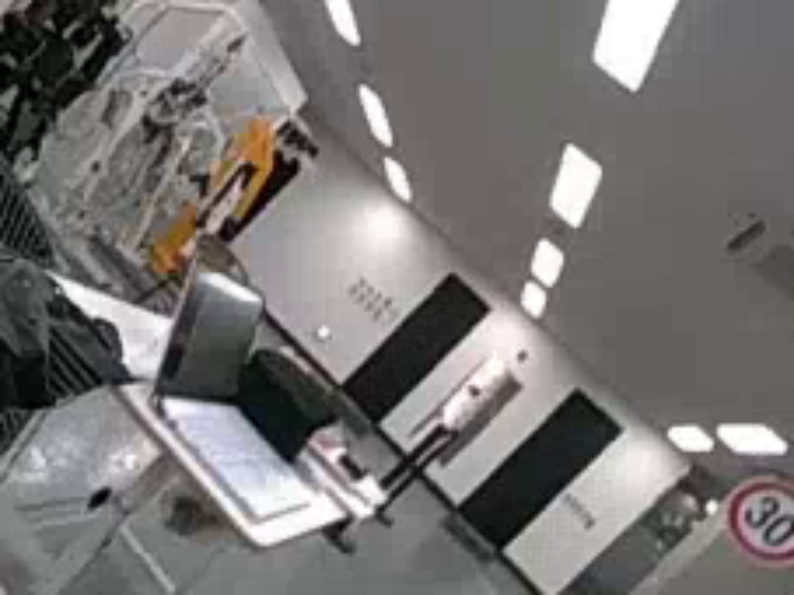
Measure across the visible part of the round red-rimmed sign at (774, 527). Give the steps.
Actual size ≈ 47.0 cm
Edges: (774, 477), (774, 565)
Size in pixels = 565 - 477 = 88 px
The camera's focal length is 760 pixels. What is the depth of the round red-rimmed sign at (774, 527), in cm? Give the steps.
Depth = focal length * actual size / size in pixels = 760 * 47.0 / 88 = 405.9 cm
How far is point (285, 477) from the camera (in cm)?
137.1
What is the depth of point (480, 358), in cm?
974.7
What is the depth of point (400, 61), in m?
5.926
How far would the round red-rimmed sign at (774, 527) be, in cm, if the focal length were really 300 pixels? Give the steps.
Depth = focal length * actual size / size in pixels = 300 * 47.0 / 88 = 160.2 cm
